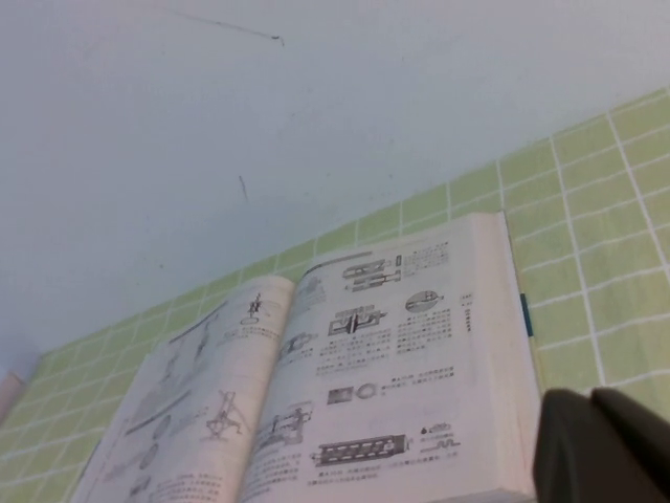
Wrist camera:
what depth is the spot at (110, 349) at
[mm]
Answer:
approximately 692 millimeters
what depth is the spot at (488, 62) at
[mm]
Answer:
approximately 537 millimeters
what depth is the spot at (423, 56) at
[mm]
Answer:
approximately 533 millimeters
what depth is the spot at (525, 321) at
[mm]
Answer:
approximately 423 millimeters
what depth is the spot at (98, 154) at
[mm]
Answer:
approximately 606 millimeters
